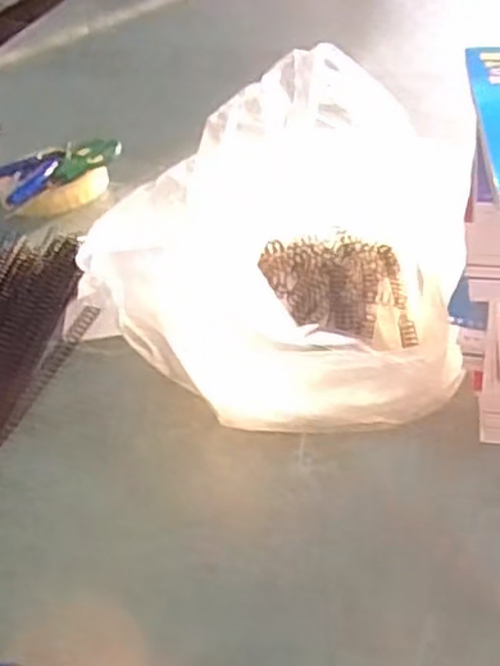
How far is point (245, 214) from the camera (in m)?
0.524
